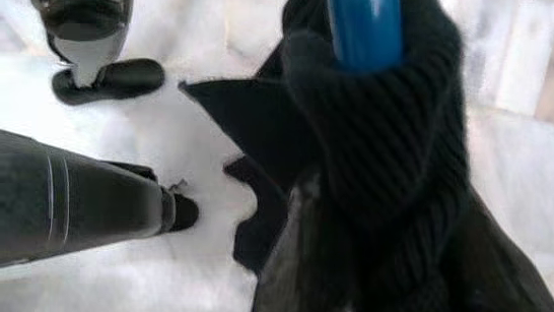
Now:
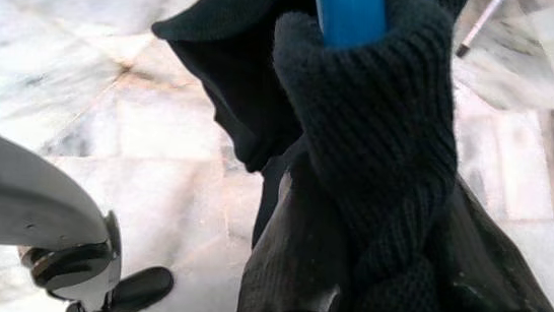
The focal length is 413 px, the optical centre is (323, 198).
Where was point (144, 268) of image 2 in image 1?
[136, 58]
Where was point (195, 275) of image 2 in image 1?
[187, 78]
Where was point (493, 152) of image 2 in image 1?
[504, 37]
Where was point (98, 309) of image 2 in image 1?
[88, 85]
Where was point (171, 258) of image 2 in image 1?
[165, 55]
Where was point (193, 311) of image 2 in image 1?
[181, 112]
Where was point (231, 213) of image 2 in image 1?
[233, 24]
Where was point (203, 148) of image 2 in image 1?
out of view
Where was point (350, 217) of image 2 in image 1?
on the gripper
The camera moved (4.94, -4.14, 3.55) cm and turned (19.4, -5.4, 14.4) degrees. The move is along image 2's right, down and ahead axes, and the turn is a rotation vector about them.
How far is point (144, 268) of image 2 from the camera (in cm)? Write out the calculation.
Same point in image 1: (136, 58)
Lens distortion: small
Without the rotation = (136, 58) rotated by (-19.4, 5.4, -14.4) degrees = (177, 246)
Parallax in x = 177 - 144 = 33 px
Pixels from centre = 177 - 323 = -146 px
Depth = (focal length * move right - pixels from centre * move ahead) / parallax = (413 * 4.94 - (-146) * 3.55) / 33 = (2040.22 - (-518.3)) / 33 = 2558.52 / 33 = 77.5 cm
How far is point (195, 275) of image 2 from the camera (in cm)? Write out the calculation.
Same point in image 1: (187, 78)
Lens distortion: small
Without the rotation = (187, 78) rotated by (-19.4, 5.4, -14.4) degrees = (225, 252)
Parallax in x = 225 - 195 = 30 px
Pixels from centre = 225 - 323 = -98 px
Depth = (focal length * move right - pixels from centre * move ahead) / parallax = (413 * 4.94 - (-98) * 3.55) / 30 = (2040.22 - (-347.9)) / 30 = 2388.12 / 30 = 79.6 cm
